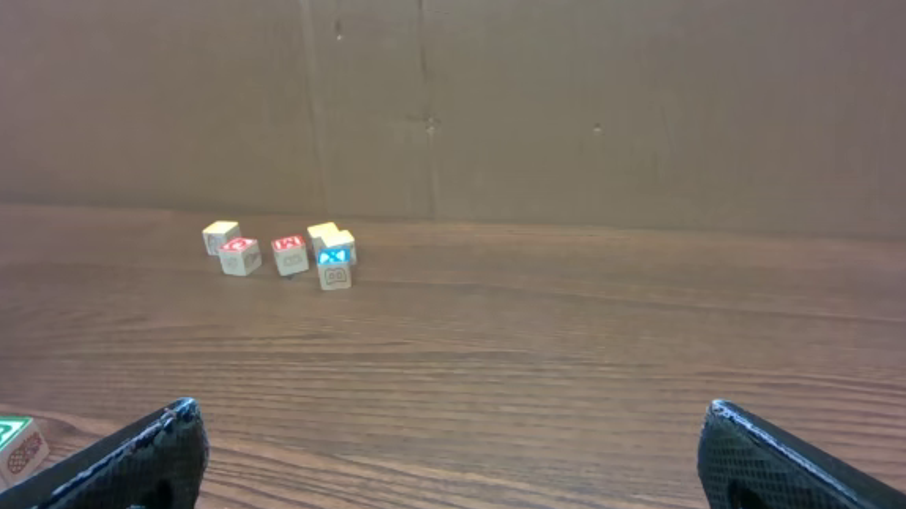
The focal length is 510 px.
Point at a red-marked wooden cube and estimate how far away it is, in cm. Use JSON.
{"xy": [238, 252], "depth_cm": 53.3}
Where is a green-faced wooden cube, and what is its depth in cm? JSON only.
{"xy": [3, 440], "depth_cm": 30.7}
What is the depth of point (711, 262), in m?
0.524
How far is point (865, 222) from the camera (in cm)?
55.5
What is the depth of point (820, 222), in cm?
56.5
